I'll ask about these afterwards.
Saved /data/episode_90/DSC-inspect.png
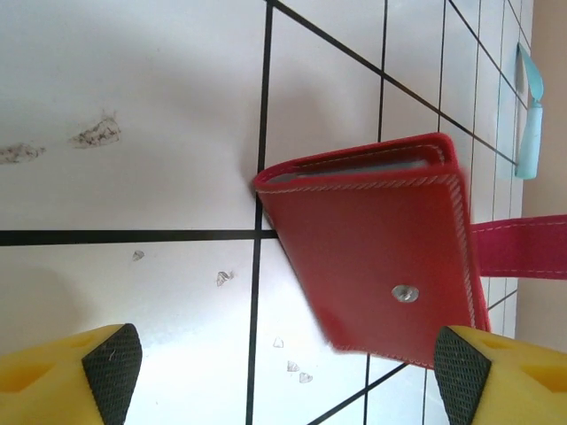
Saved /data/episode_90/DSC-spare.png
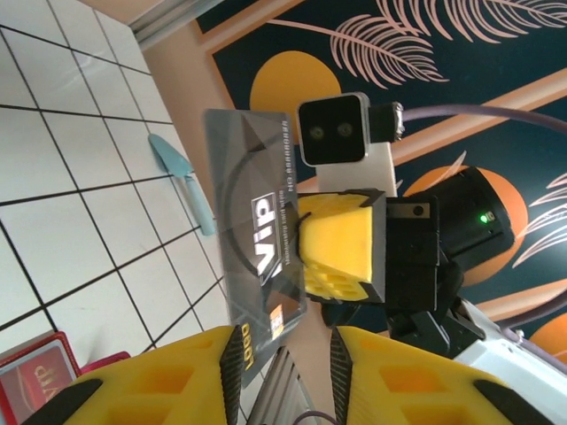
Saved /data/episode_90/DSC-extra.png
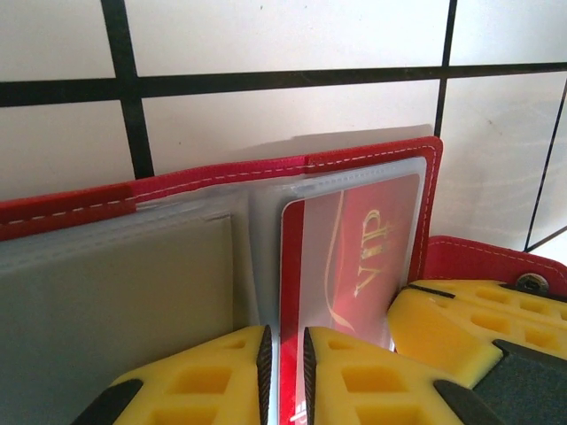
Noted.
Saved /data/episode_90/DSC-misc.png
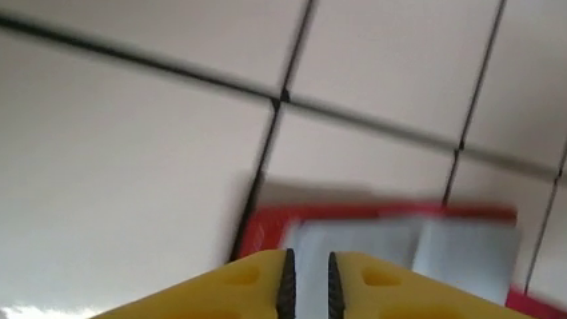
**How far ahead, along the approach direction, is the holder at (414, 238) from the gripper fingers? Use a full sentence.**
For the fingertips to be even with the holder at (414, 238), the arm must advance 0.086 metres.

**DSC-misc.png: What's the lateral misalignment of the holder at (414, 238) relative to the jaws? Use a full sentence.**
The left/right gap between the gripper fingers and the holder at (414, 238) measures 0.040 metres to the right.

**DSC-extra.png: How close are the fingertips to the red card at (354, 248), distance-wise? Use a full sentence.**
The red card at (354, 248) lies roughly 0.033 metres from the fingertips.

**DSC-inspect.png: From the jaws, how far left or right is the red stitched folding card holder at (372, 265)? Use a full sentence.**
To be in line with the red stitched folding card holder at (372, 265), the fingertips should slide 0.033 metres to the right.

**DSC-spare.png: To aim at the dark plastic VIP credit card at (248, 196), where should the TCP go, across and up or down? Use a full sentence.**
The horizontal and vertical correction to target the dark plastic VIP credit card at (248, 196) is 0.012 metres to the left and 0.029 metres up.

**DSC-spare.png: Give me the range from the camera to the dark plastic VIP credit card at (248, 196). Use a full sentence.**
The dark plastic VIP credit card at (248, 196) has a depth from the camera of 0.108 metres.

